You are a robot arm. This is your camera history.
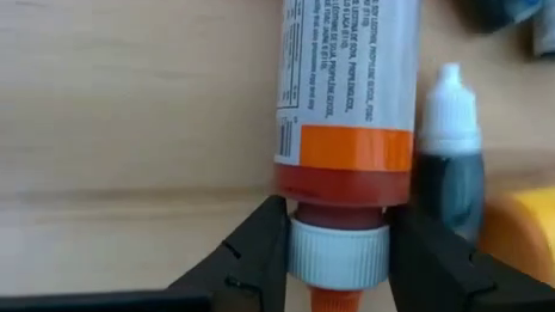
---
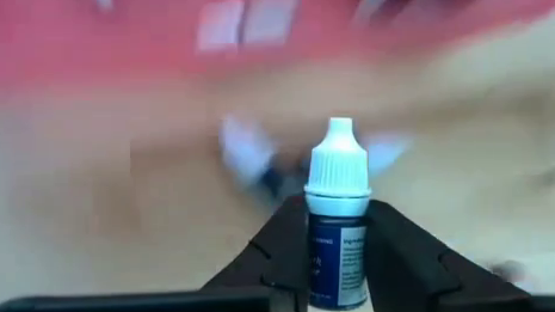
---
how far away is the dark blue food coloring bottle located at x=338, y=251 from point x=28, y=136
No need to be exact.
approx. 135 mm
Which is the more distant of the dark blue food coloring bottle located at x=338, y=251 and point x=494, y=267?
point x=494, y=267
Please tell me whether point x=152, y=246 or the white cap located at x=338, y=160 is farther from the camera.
point x=152, y=246
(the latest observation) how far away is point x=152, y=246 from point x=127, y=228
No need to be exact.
approx. 12 mm
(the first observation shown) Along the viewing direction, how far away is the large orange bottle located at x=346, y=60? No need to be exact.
approx. 76 mm
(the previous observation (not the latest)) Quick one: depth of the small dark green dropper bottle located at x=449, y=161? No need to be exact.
approx. 98 mm
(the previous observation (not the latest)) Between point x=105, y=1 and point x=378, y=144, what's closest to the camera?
point x=378, y=144
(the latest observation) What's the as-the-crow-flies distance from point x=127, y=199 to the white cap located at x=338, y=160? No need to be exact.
approx. 105 mm
